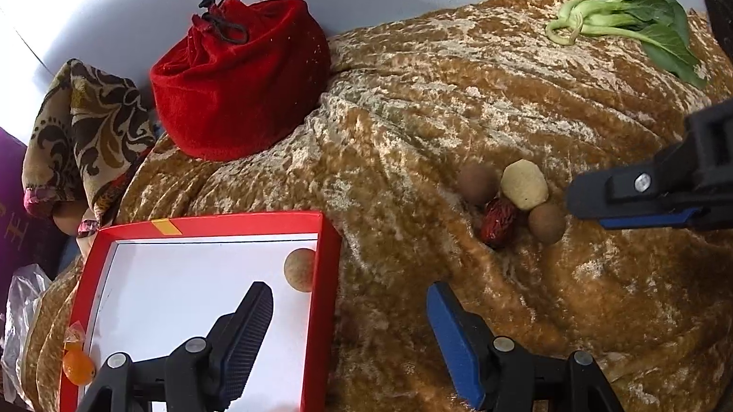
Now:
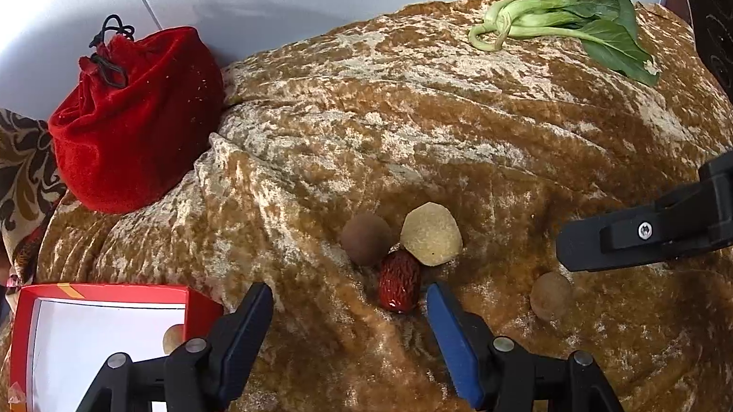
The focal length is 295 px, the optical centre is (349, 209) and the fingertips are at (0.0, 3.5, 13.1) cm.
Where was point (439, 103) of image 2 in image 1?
[528, 83]
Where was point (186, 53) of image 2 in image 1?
[301, 20]
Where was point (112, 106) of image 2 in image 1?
[234, 58]
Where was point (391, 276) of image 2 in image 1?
[493, 218]
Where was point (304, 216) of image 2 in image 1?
[422, 163]
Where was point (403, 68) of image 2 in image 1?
[493, 52]
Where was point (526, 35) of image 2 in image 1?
[594, 33]
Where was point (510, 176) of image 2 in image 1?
[584, 149]
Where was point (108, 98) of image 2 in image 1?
[230, 50]
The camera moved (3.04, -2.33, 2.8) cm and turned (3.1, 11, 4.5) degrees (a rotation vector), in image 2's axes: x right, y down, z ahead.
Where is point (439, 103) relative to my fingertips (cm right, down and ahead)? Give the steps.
Same point in image 1: (528, 83)
Lens distortion: too large to triangulate
Depth ≈ 15.8 cm
Right of the camera ≈ 5.2 cm
Down from the camera ≈ -6.2 cm
Offset = (right, down, depth) - fingertips = (5.2, -6.2, 15.8) - (0.0, 3.5, 13.1) = (5.2, -9.7, 2.7) cm
Between the fingers? no
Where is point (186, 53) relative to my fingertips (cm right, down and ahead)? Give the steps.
Same point in image 1: (301, 20)
Lens distortion: too large to triangulate
Depth ≈ 16.7 cm
Right of the camera ≈ -11.8 cm
Down from the camera ≈ -11.3 cm
Offset = (right, down, depth) - fingertips = (-11.8, -11.3, 16.7) - (0.0, 3.5, 13.1) = (-11.8, -14.8, 3.6) cm
Between the fingers? no
